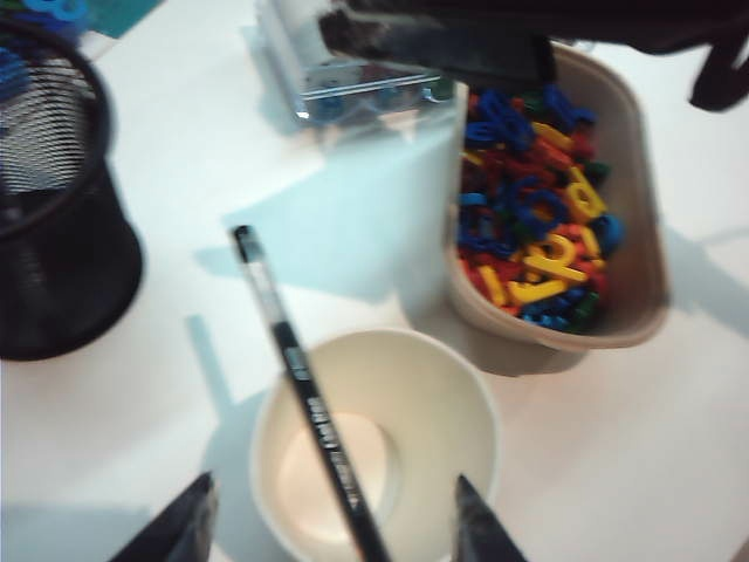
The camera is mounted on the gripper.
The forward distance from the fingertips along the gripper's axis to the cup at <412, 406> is 10.0 cm.
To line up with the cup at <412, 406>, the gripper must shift right.
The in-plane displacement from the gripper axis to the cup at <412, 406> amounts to 2.0 cm to the right and 7.0 cm down.
